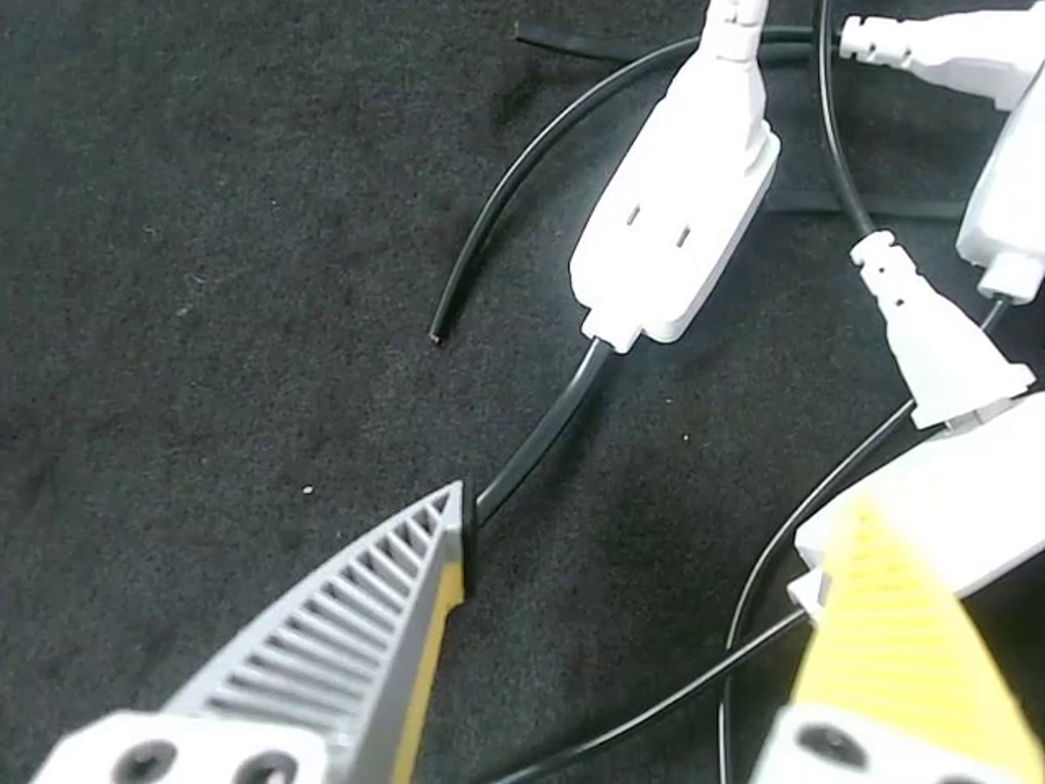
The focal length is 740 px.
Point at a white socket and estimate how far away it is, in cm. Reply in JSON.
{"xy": [680, 196], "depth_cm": 16.0}
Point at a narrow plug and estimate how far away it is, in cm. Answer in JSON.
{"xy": [939, 343], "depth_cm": 14.2}
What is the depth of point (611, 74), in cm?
19.8
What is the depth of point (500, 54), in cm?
20.6
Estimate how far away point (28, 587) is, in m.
0.187
